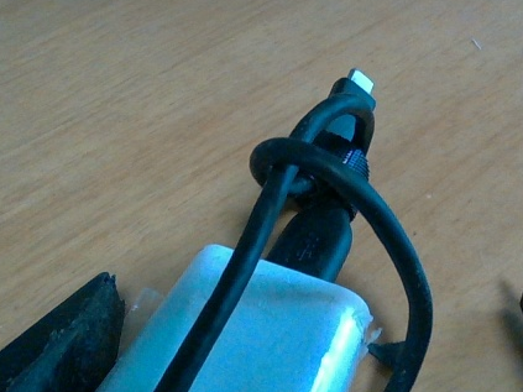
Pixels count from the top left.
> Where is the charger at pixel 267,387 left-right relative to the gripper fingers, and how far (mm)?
left: 9
